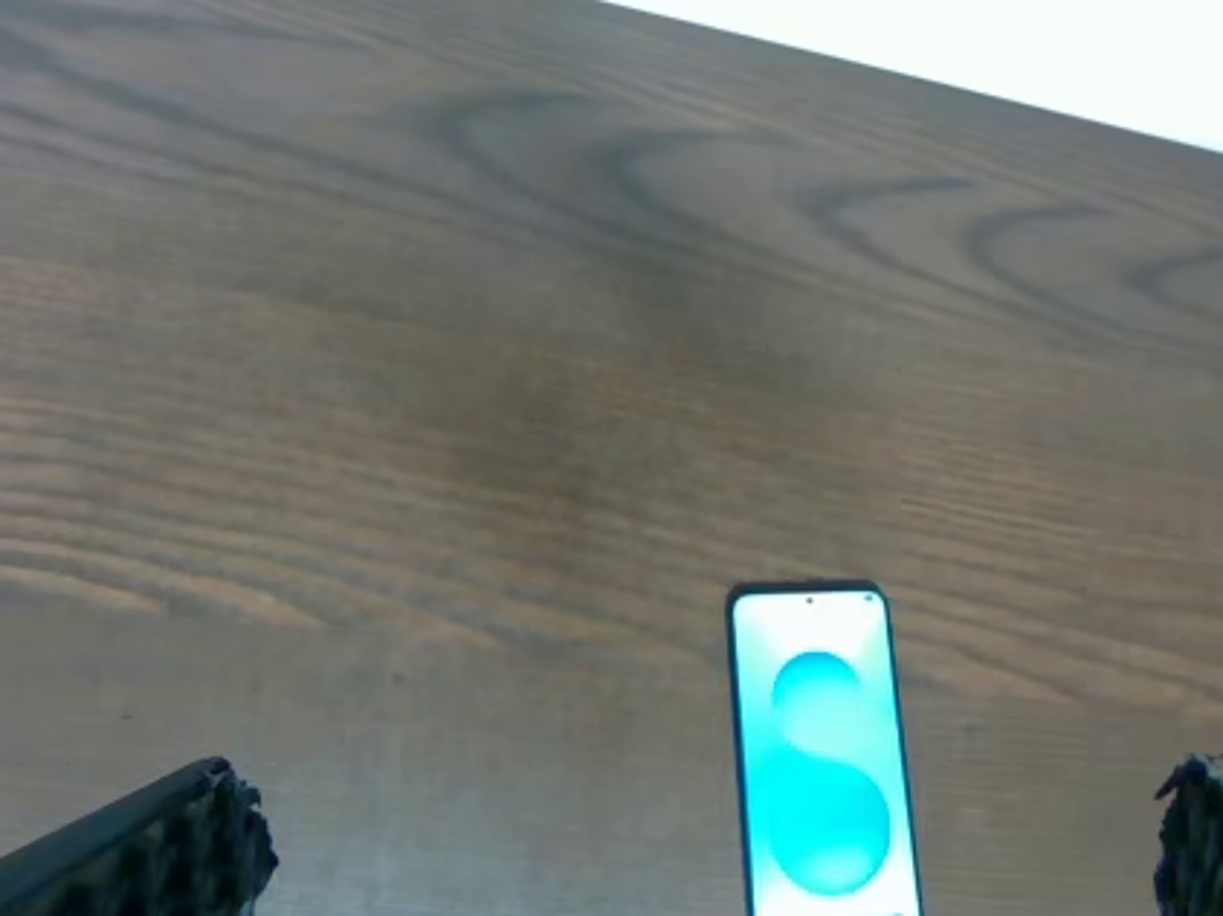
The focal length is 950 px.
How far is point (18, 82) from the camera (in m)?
0.42
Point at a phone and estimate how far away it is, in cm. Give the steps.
Location: (821, 760)
Edge pixels: (739, 780), (906, 765)
Size in pixels = sqrt((906 - 739)^2 + (780 - 765)^2) = 168 px
Actual size ≈ 7.7 cm
Distance from the camera = focal length * actual size / size in pixels = 950 * 7.7 / 168 = 43.5 cm
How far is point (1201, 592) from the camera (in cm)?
49.1
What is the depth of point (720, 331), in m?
0.47
